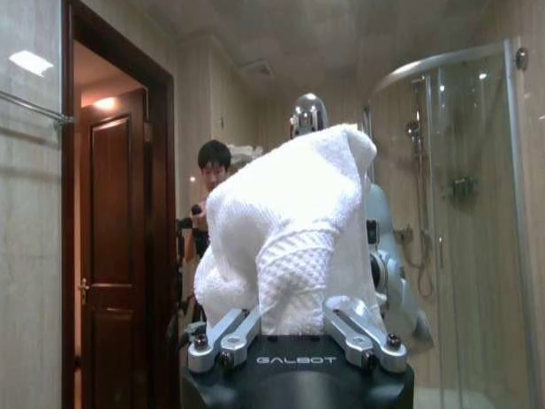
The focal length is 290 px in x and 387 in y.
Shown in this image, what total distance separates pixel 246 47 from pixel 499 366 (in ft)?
8.25

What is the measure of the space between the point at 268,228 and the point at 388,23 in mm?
2365

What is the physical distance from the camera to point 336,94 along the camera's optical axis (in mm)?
2791

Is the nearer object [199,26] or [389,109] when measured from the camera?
[199,26]

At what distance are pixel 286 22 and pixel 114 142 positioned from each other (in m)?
1.44

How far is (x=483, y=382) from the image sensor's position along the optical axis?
2.04m

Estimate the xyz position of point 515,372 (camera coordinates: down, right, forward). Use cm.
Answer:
(77.4, 149.1, 173.8)

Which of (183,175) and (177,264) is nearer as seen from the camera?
(177,264)

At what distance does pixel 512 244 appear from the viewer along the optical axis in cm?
175.6

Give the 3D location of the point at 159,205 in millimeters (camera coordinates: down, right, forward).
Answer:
(4, -807, 2041)

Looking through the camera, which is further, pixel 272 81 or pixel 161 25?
pixel 272 81

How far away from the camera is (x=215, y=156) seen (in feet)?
5.71

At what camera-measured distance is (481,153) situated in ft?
6.68

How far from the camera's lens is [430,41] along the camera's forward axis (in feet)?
7.58

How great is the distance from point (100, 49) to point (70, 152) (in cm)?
59.1

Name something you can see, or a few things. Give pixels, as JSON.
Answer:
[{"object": "white cloth", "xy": [282, 242]}]

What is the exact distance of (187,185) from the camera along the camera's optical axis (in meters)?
2.10

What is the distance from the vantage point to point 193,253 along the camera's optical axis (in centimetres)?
161.8
